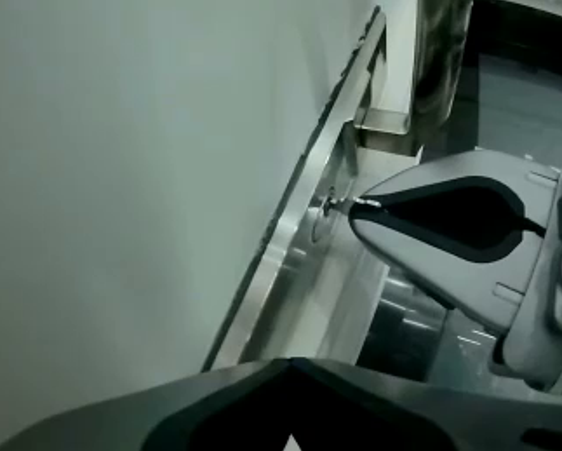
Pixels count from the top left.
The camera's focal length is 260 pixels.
<question>Give me the direct distance from the spot @ (314,246) to the spot @ (444,30). (Unit: cm)</question>
<answer>13.9cm</answer>
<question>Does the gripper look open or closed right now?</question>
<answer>The gripper looks nearly closed, with its tip pinched together.</answer>
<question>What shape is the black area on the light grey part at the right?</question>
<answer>Like a pointed teardrop</answer>
<question>From the camera, how far is the spot @ (444,30) in cm?</question>
<answer>9.5cm</answer>
<question>Calculate the distance from pixel (512,164) to pixel (409,126). (Unit: cm)</question>
<answer>6.6cm</answer>
<question>Compute the depth of the spot @ (314,246) in camera coordinates. (Unit: cm)</question>
<answer>16.6cm</answer>
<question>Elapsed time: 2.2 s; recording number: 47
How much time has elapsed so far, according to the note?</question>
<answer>The elapsed time is 2.2 s.</answer>
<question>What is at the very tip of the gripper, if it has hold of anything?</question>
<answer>A small, thin metal piece that looks like a key</answer>
